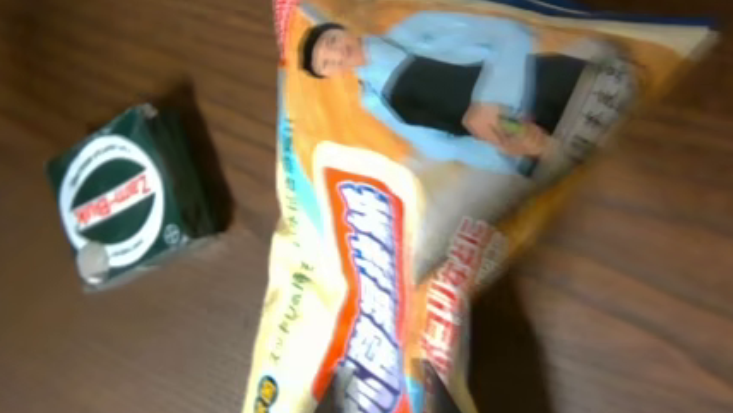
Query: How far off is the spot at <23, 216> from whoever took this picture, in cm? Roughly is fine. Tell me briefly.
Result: The distance between the lens and the spot at <23, 216> is 29 centimetres.
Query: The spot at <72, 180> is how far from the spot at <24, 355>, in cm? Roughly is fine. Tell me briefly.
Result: distance from the spot at <24, 355> to the spot at <72, 180> is roughly 11 centimetres
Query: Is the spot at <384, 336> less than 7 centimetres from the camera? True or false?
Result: False.
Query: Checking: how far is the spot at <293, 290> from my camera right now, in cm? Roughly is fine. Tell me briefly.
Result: From the lens, the spot at <293, 290> is about 18 centimetres away.
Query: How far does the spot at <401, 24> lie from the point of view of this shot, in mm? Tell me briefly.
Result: The spot at <401, 24> is at a depth of 151 millimetres.
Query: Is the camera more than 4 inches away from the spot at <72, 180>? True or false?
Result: True.
